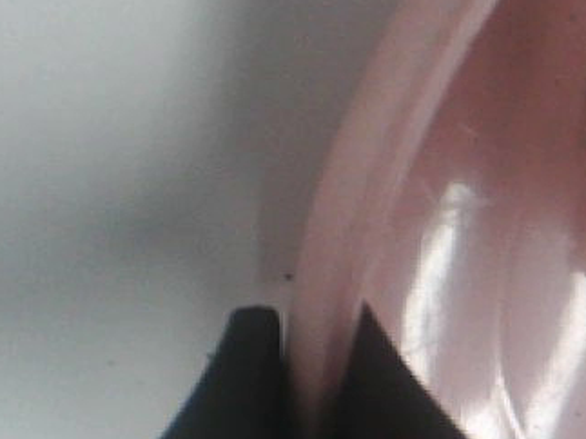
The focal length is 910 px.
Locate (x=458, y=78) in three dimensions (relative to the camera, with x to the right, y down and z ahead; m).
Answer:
(0.024, -0.020, 0.129)

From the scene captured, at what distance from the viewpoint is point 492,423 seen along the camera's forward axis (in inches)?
5.63

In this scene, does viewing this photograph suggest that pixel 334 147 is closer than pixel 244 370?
No

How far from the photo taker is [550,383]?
14.7 cm

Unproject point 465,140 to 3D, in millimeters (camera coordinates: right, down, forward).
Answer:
(25, -12, 133)

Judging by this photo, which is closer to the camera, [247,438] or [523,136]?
[247,438]

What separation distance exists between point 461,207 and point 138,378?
5.5cm

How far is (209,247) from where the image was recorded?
0.134 m

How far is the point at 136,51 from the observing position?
0.390 feet

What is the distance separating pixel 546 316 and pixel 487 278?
0.013 meters

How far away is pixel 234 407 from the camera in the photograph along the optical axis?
0.298 feet

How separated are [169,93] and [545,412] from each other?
0.077m

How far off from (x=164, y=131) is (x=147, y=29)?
0.57 inches

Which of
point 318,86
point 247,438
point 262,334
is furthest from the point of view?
point 318,86

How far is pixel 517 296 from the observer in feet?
0.470

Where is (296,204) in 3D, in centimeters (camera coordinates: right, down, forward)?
(0.1, -0.2, 13.4)

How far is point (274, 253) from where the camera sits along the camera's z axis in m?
0.137

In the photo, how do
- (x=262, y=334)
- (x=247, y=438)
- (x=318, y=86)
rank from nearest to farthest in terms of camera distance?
(x=247, y=438)
(x=262, y=334)
(x=318, y=86)

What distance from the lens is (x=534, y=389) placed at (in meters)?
0.146

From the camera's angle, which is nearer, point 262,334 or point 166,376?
point 262,334

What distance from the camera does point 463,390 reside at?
141 mm

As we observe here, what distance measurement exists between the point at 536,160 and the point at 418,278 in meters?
0.026
